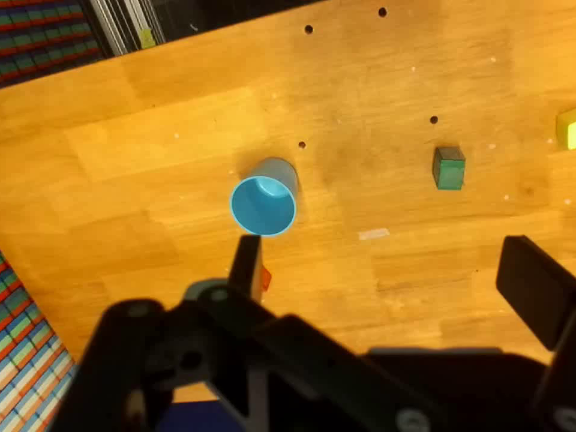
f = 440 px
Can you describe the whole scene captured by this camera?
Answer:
The camera looks down at a worn wooden tabletop with a few small dark holes in it. A blue cup sits near the middle, with a green block to its right, a yellow object at the right edge and a red object partly hidden by the black gripper. Striped, multicolored material shows beyond the table on the left.
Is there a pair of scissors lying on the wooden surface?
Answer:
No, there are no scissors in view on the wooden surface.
Is it point x=572, y=264 or point x=502, y=110 that's closer to the camera? Reply in plain English.
Answer:
Point x=502, y=110 is nearer.
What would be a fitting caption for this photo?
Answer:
A robot gripper hovers over a wooden tabletop with a blue cup and small colored blocks.
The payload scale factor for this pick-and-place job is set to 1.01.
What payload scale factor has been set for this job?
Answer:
1.01
